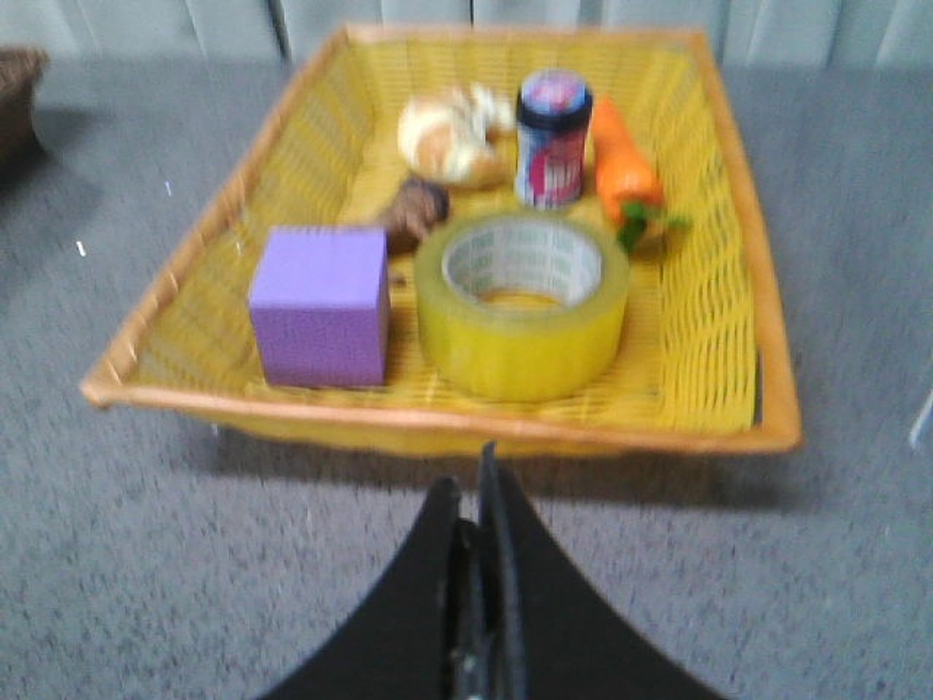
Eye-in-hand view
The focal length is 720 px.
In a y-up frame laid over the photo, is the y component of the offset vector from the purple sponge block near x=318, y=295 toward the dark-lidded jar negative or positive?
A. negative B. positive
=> B
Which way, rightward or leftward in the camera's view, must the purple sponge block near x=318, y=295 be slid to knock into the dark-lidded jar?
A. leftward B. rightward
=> B
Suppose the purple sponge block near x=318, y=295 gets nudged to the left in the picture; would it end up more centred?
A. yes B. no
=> B
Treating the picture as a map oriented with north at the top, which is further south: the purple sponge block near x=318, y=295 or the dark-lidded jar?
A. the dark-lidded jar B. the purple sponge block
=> B
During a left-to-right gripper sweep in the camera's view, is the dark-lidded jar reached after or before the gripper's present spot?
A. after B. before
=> A
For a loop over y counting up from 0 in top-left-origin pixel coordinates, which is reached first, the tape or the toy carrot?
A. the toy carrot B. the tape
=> A
